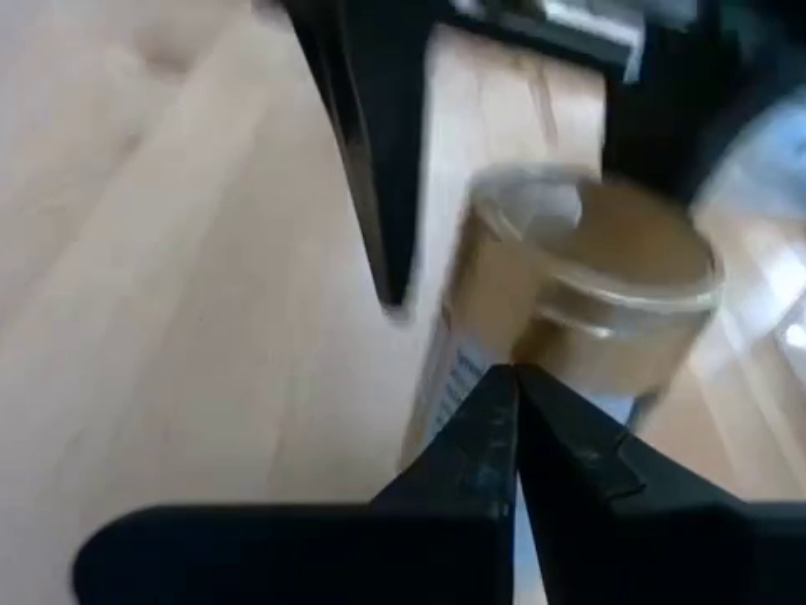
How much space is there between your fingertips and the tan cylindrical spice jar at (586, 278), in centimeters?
3.0

